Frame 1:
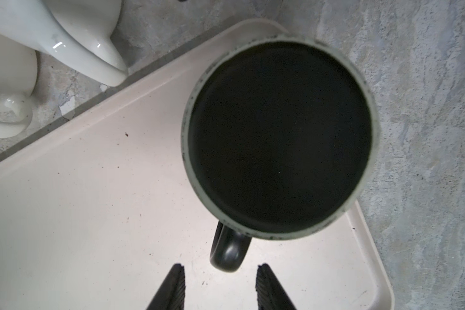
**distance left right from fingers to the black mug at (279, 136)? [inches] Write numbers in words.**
One inch to the right.

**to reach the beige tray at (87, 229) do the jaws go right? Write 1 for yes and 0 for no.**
0

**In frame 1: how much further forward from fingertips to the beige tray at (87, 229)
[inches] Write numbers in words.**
Four inches.

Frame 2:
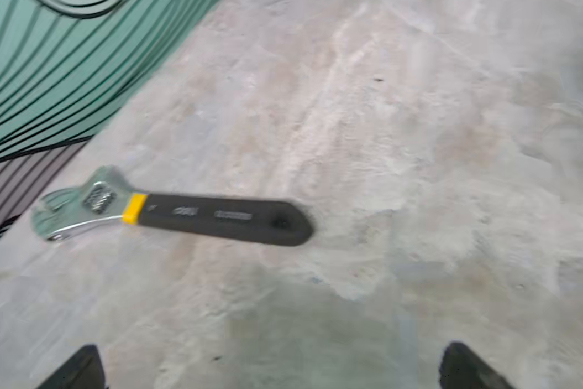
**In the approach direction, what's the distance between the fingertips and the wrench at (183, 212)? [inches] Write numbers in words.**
Four inches.

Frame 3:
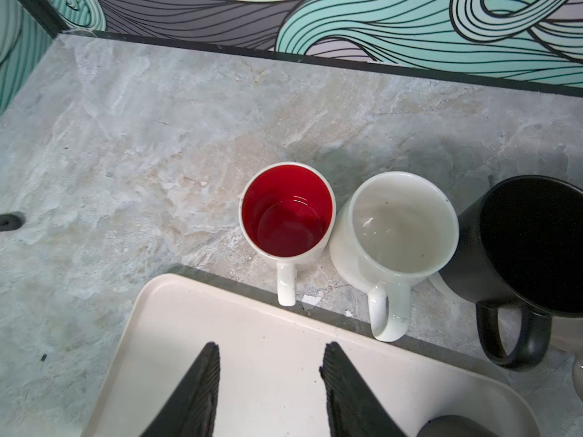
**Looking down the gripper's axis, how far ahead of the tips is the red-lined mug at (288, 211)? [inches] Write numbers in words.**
Eight inches.

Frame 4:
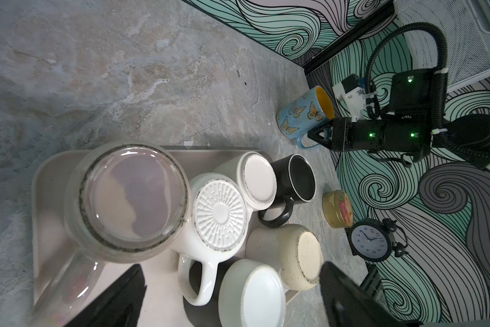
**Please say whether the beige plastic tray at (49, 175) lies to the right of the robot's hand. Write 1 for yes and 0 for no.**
0

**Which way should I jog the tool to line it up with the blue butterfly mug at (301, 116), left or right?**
Right.

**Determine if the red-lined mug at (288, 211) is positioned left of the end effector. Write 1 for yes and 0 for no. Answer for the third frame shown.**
0

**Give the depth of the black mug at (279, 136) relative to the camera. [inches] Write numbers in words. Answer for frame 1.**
Three inches.

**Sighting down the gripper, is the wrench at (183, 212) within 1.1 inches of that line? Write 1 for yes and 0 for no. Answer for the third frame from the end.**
0

